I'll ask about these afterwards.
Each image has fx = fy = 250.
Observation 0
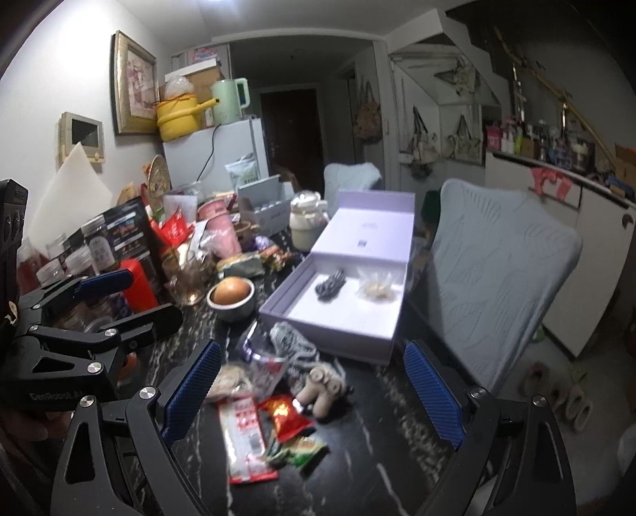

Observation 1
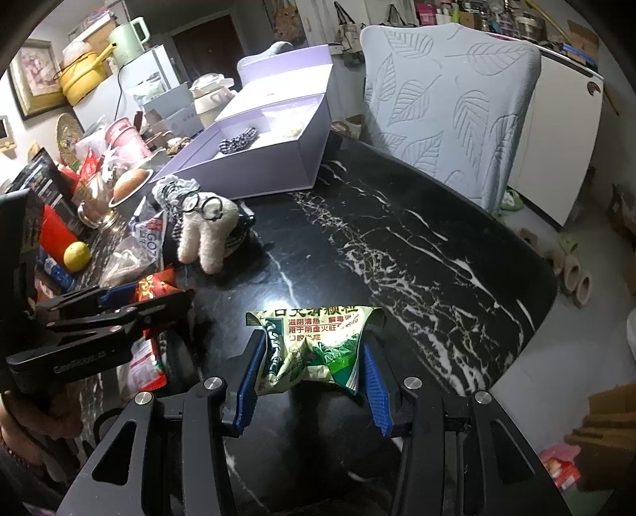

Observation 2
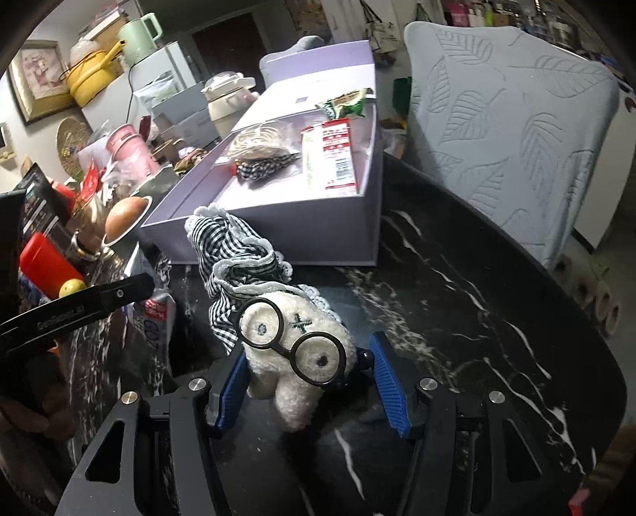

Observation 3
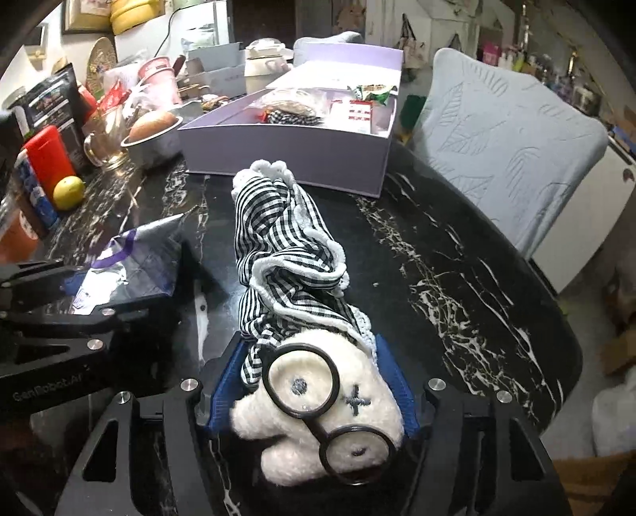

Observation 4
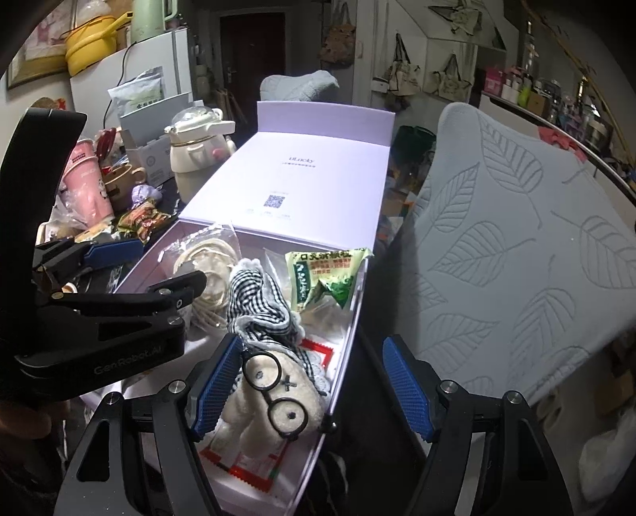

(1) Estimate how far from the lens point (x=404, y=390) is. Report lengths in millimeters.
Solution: 85 mm.
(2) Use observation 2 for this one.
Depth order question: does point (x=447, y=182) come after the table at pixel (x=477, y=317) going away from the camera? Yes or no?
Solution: Yes.
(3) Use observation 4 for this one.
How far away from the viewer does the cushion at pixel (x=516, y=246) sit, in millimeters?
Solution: 253 mm.
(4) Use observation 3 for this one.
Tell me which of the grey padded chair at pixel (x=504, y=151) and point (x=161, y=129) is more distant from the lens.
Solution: The grey padded chair at pixel (x=504, y=151).
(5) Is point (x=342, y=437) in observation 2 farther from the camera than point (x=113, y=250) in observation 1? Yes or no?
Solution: No.
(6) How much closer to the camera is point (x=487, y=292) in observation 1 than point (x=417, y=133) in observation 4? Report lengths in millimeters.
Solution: 1392 mm.
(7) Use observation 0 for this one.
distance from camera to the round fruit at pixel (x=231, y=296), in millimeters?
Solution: 431 mm.
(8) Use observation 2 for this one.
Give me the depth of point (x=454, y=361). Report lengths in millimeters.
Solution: 112 mm.
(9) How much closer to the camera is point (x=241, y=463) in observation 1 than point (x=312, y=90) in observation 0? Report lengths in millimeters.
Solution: 3047 mm.
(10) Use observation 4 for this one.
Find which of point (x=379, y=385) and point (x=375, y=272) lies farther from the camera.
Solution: Point (x=375, y=272).
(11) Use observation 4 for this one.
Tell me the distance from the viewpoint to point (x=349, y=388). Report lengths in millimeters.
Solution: 189 mm.
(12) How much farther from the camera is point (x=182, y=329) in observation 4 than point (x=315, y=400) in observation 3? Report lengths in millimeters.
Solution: 28 mm.
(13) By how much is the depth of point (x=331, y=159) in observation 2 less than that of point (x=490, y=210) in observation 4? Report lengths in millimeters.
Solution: 62 mm.
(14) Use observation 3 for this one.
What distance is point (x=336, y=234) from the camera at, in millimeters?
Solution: 177 mm.
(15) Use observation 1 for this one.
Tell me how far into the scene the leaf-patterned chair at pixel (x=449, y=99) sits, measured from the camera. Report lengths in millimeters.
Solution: 330 mm.
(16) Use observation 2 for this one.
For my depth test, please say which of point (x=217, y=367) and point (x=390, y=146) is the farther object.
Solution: Point (x=390, y=146).
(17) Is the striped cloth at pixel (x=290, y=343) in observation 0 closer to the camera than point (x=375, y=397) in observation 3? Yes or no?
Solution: No.
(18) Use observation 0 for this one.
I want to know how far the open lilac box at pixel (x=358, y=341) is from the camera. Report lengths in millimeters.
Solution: 339 mm.
